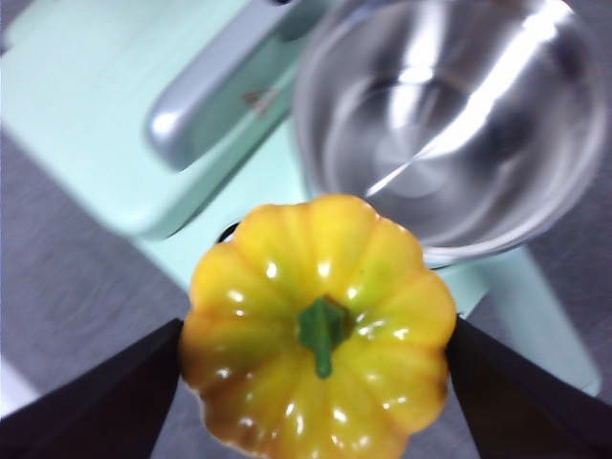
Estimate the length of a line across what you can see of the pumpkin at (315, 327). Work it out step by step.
Actual size ≈ 6.5 cm
Endpoints: (184, 327), (453, 327)
Size in pixels = 453 - 184 = 269 px
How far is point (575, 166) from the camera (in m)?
0.214
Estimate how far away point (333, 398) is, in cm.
9.4
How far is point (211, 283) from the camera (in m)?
0.103
